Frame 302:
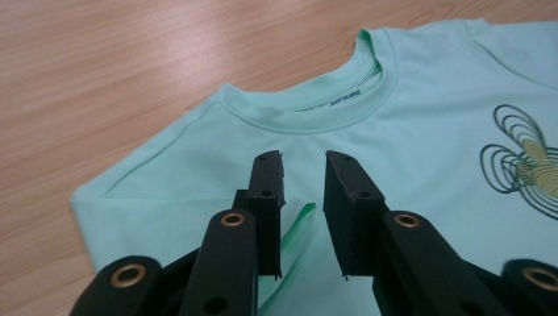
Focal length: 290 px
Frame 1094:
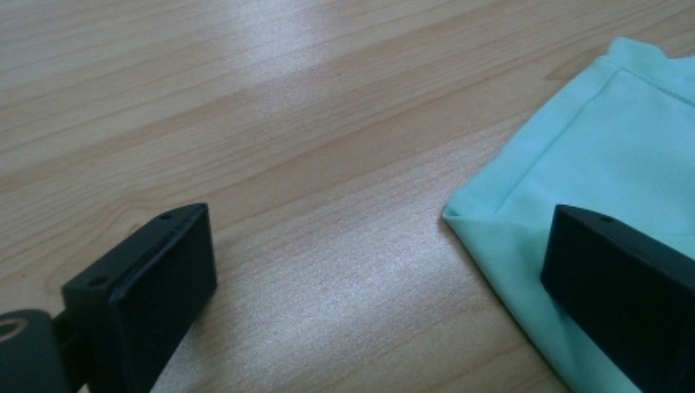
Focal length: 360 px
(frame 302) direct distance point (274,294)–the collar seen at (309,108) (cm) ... 10.6
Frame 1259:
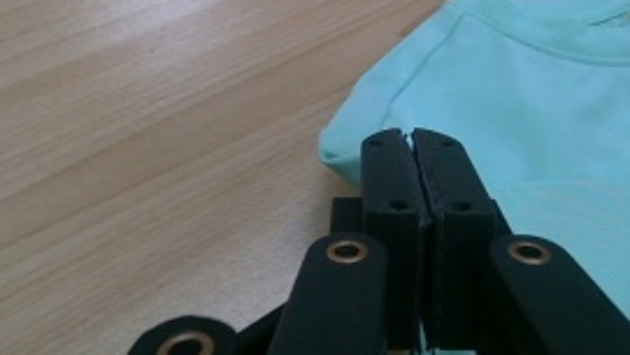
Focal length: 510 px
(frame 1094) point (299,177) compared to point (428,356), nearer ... point (428,356)
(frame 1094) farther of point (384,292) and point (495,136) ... point (495,136)
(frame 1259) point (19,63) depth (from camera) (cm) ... 15.9
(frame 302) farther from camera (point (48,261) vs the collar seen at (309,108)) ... collar seen at (309,108)
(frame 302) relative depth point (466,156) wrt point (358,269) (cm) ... 8.6
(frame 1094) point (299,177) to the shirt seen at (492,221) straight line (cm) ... 6.0
